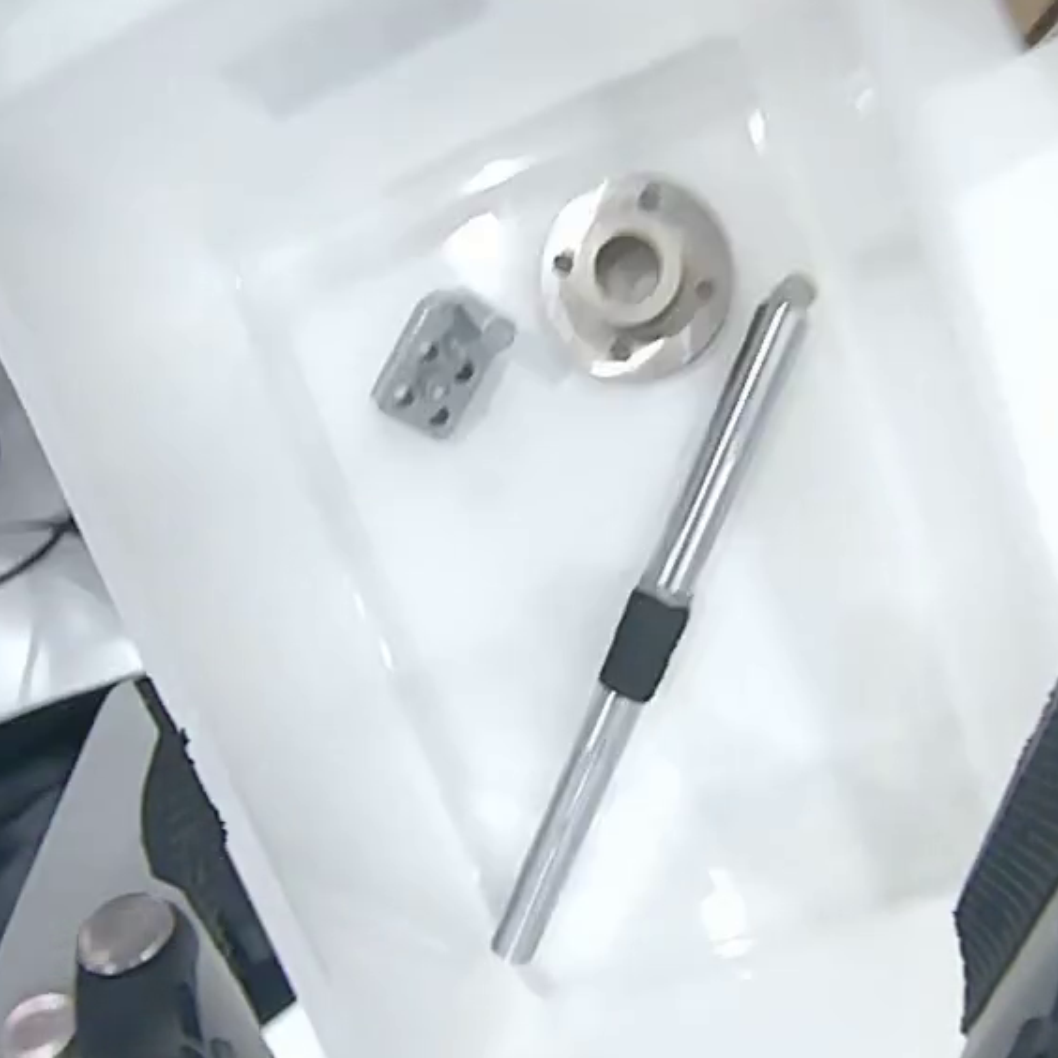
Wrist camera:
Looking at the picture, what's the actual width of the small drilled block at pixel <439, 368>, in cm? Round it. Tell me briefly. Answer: To fit around the small drilled block at pixel <439, 368>, the fingers should spread 3 centimeters.
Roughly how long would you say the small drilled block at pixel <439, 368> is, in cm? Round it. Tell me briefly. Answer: The longest visible dimension of the small drilled block at pixel <439, 368> is 4 centimeters.
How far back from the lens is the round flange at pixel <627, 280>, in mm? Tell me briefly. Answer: The camera is separated from the round flange at pixel <627, 280> by 267 millimeters.
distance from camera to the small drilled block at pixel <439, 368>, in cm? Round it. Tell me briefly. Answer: The small drilled block at pixel <439, 368> is at a depth of 28 centimeters.
